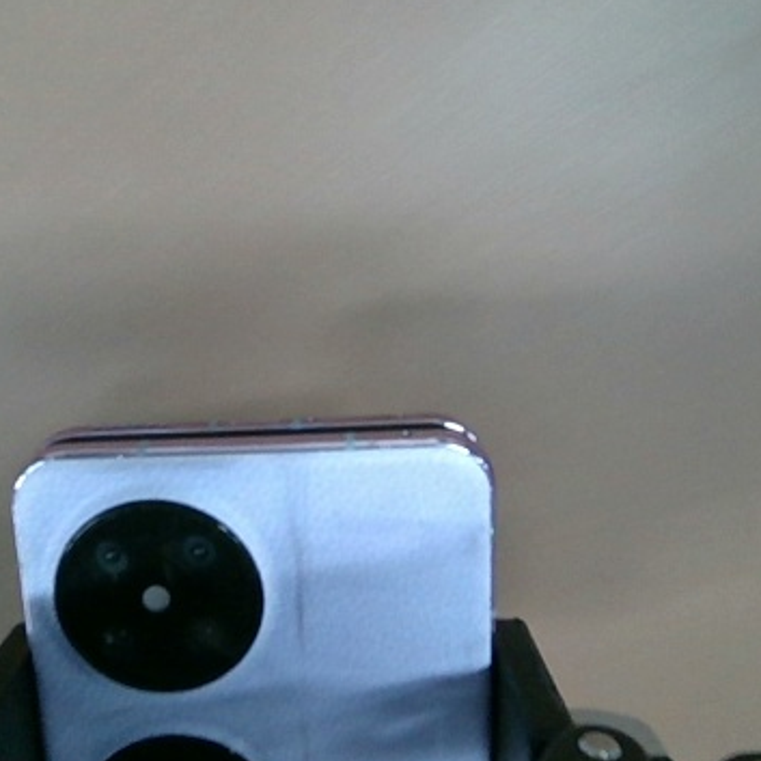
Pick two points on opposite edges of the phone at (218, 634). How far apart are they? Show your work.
Physical size ≈ 7.1 cm
Edge pixels: (29, 634), (490, 634)
Size in pixels = 490 - 29 = 461 px
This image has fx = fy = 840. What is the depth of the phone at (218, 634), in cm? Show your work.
Depth = focal length * physical size / size in pixels = 840 * 7.1 / 461 = 12.9 cm
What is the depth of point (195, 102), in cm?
21.3
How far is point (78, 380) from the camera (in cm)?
22.4
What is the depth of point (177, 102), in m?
0.213
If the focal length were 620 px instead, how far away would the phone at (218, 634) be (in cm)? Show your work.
Depth = focal length * physical size / size in pixels = 620 * 7.1 / 461 = 9.5 cm
